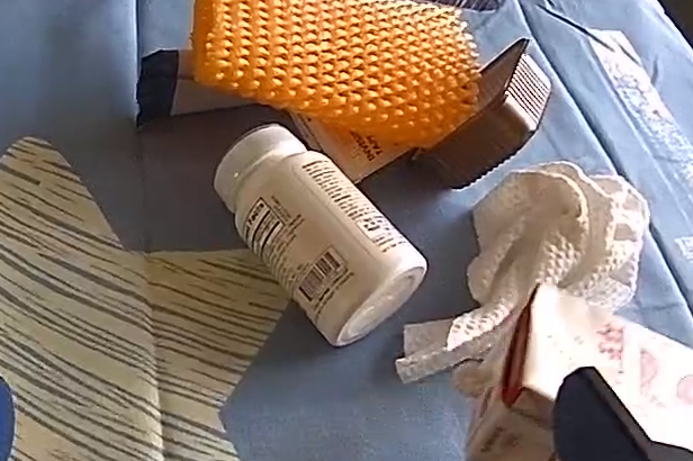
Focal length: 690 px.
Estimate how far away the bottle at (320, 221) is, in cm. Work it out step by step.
Actual size ≈ 4.5 cm
Opposite edges: (270, 270), (357, 188)
Size in the image = sqrt((357 - 270)^2 + (270 - 188)^2) = 120 px
Depth = focal length * actual size / size in the image = 690 * 4.5 / 120 = 25.9 cm
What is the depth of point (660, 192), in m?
0.369
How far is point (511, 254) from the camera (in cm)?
27.5
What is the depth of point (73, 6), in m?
0.373
